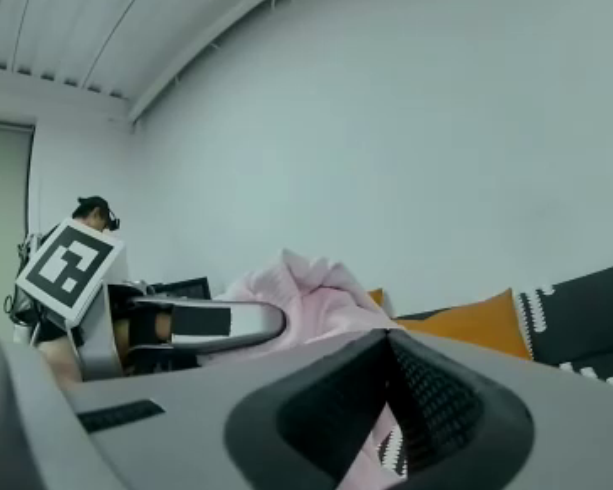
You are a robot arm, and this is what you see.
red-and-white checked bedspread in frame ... 0
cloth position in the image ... (x=305, y=285)
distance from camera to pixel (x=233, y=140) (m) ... 1.62
